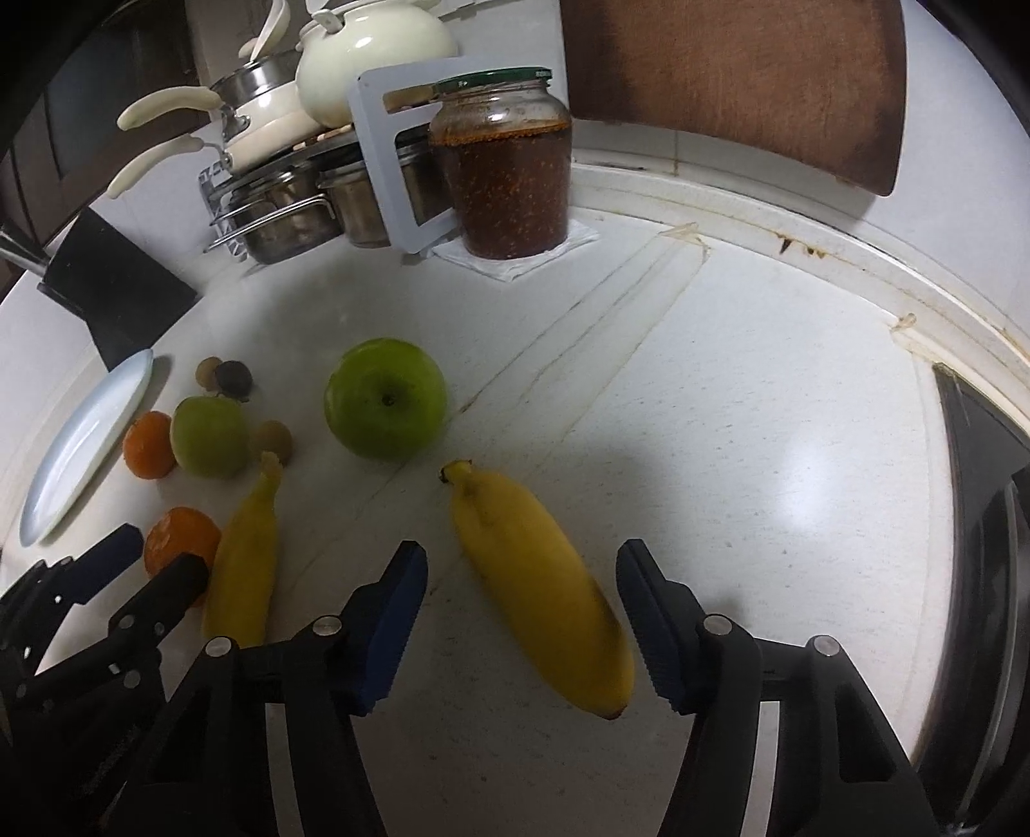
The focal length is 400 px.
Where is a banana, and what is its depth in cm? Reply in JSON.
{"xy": [548, 597], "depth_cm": 10.6}
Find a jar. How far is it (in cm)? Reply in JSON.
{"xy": [499, 134], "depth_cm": 19.2}
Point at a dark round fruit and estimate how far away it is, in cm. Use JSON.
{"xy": [234, 379], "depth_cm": 21.1}
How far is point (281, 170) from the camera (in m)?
0.298
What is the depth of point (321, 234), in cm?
38.1
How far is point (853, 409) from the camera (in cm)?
15.5
